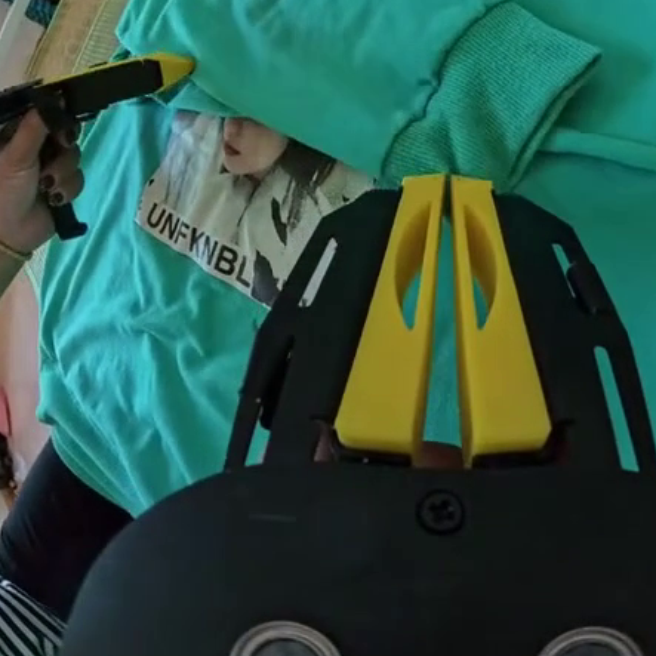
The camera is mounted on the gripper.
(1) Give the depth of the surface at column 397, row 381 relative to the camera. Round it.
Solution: 7cm
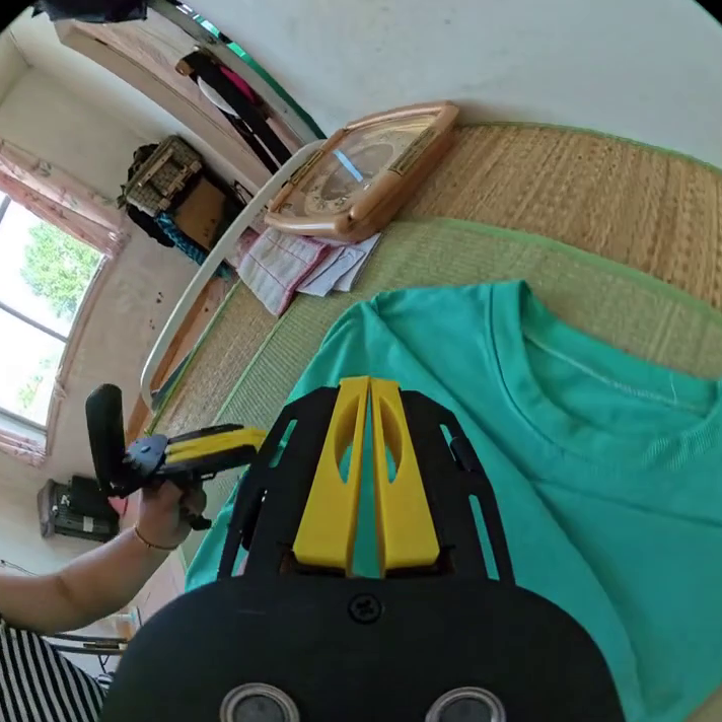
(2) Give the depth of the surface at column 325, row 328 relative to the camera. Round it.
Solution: 44cm
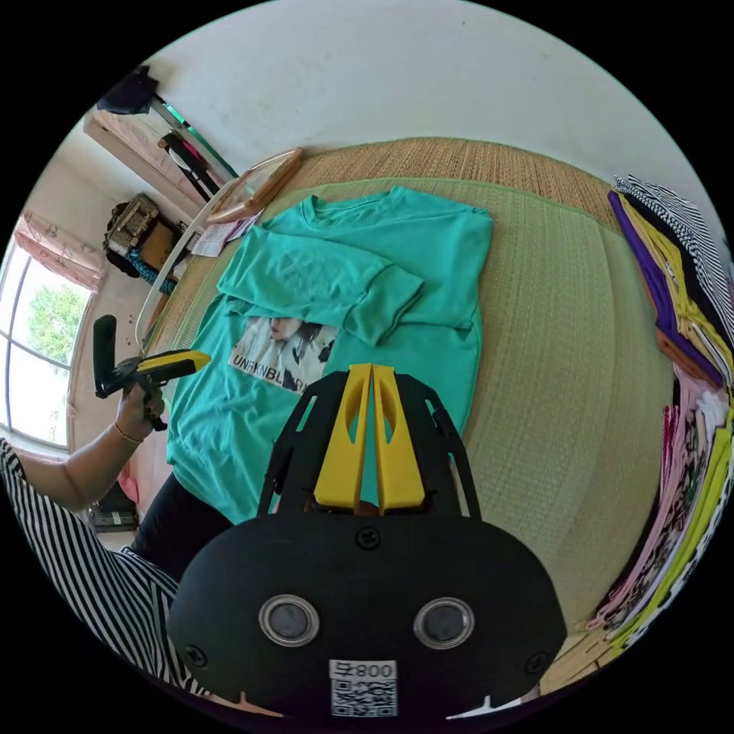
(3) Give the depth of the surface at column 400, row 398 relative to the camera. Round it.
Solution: 9cm
